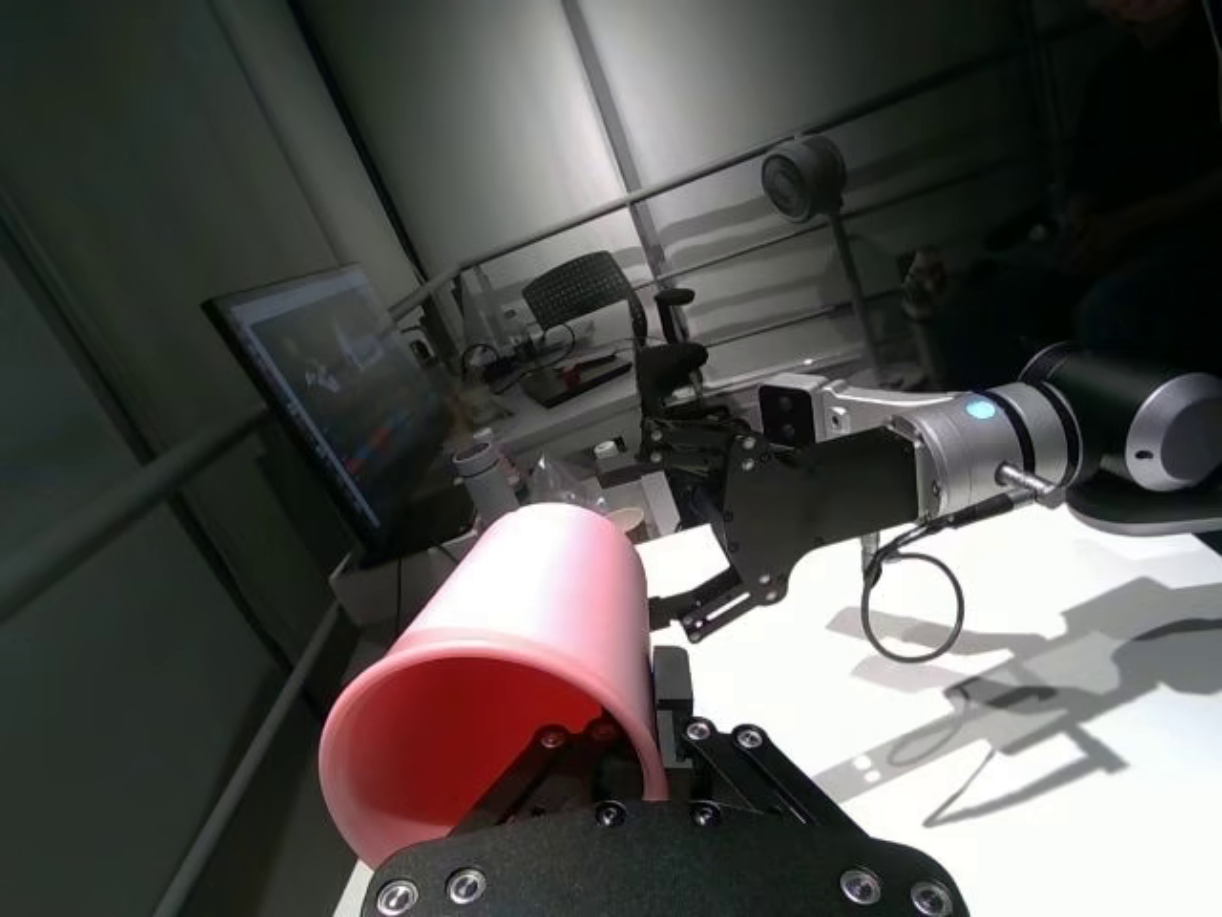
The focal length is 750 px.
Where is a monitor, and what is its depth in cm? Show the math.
Position in the image: (350, 392)
Endpoints: (279, 283), (448, 535)
Span in the image = √((448 − 279)² + (535 − 283)²) = 303 px
Real span ≈ 46.8 cm
Distance from the camera = focal length × real span ÷ span in the image = 750 × 46.8 ÷ 303 = 115.8 cm
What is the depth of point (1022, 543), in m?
0.558
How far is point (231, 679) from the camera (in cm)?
122.4
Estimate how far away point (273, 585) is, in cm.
142.5
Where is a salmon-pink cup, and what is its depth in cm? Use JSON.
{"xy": [531, 639], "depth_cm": 13.3}
